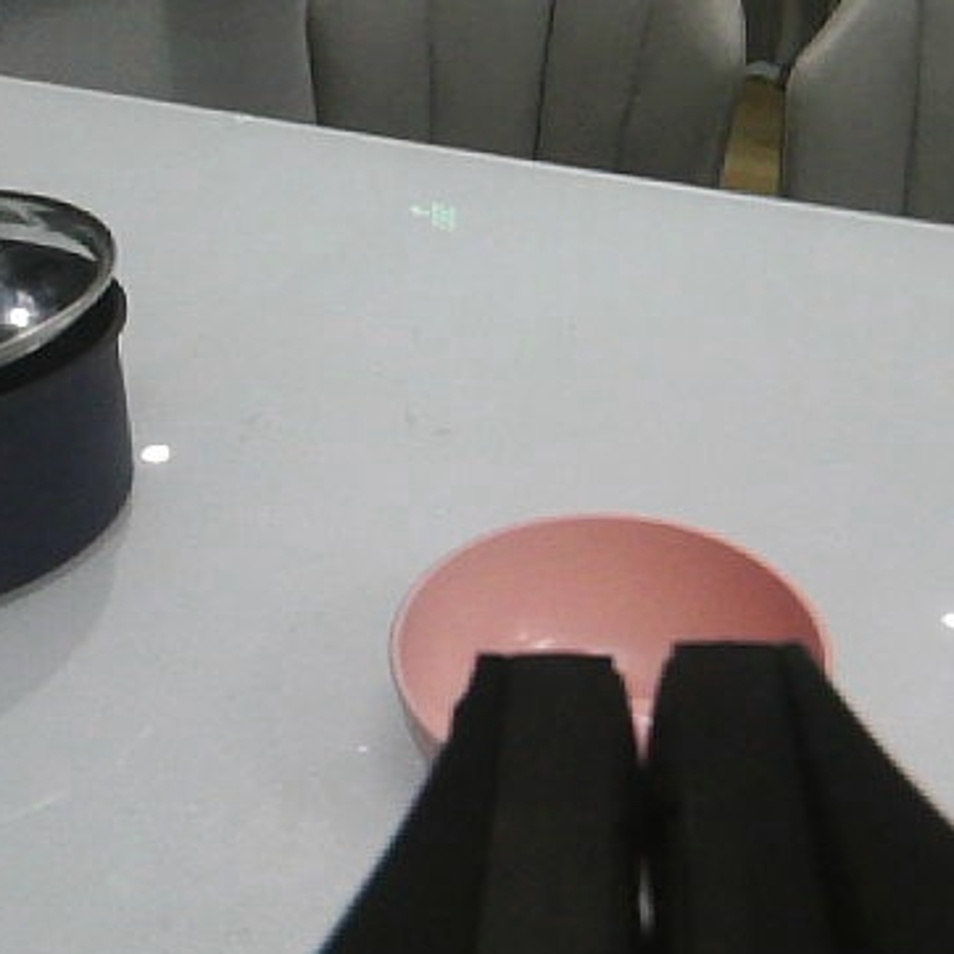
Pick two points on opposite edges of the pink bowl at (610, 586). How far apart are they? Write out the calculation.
Real size ≈ 13.6 cm
Opposite edges: (390, 641), (816, 614)
Size in the image = sqrt((816 - 390)^2 + (641 - 614)^2) = 427 px
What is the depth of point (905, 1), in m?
1.254
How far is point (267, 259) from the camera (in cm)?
78.8
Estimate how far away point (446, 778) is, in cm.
8.7
